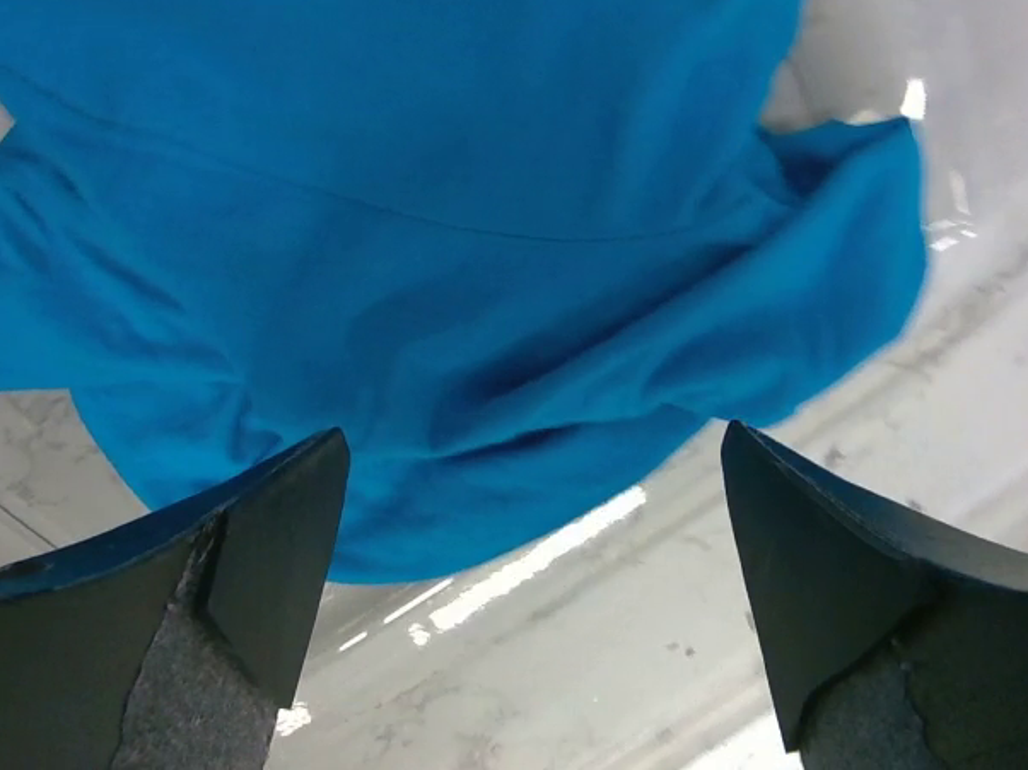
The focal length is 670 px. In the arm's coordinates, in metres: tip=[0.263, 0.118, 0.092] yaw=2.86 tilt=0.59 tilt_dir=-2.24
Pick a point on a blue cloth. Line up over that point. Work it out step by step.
Blue cloth: at (455, 207)
Spot straight below the gripper: (497, 383)
Error right in the picture ~ -0.008 m
Error up in the picture ~ 0.047 m
Picture right, in the arm's axes = (cos(yaw), sin(yaw)) = (cos(2.86), sin(2.86)) = (-0.961, 0.278)
Picture up, in the arm's axes = (-sin(yaw), cos(yaw)) = (-0.278, -0.961)
Move = error right * picture right + error up * picture up = -0.008 * (-0.961, 0.278) + 0.047 * (-0.278, -0.961) = (-0.005, -0.047) m
Target = tip + move = (0.263, 0.118) + (-0.005, -0.047) = (0.258, 0.071) m
Distance to move = sqrt((-0.005)**2 + (-0.047)**2) = 0.047 m
Lined up to begin with (within 0.02 m)? 0.047 >= 0.02, so no
